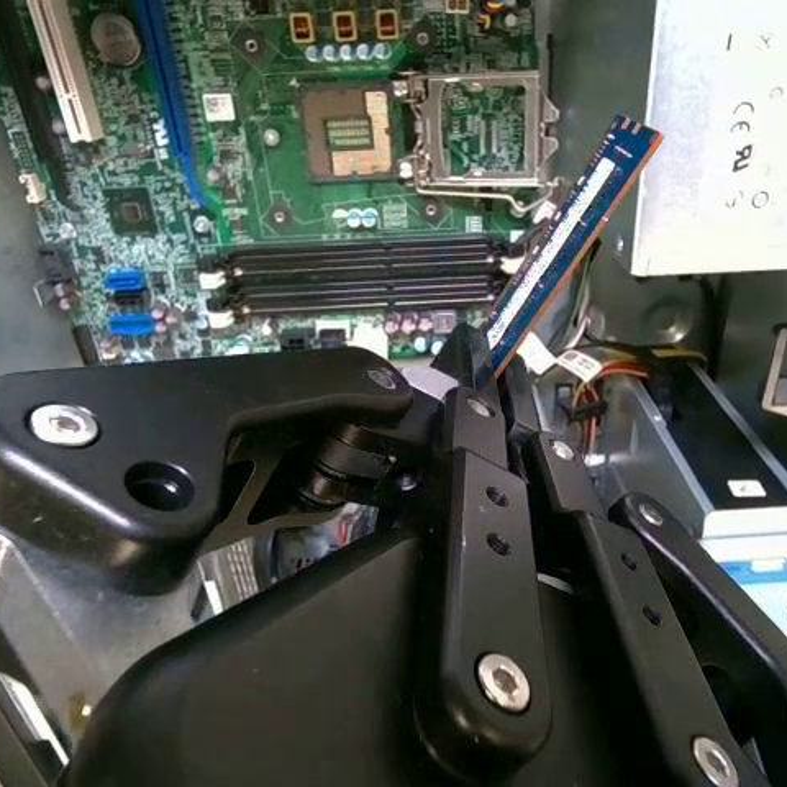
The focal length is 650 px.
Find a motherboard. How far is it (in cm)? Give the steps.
Position in the image: (258, 176)
Opposite edges: (20, 181), (554, 181)
Apparent size = 554 - 20 = 534 px
Actual size ~ 25.1 cm
Distance = focal length * actual size / apparent size = 650 * 25.1 / 534 = 30.6 cm
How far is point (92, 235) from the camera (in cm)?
31.9
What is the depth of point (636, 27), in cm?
17.6
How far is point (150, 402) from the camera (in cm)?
8.0
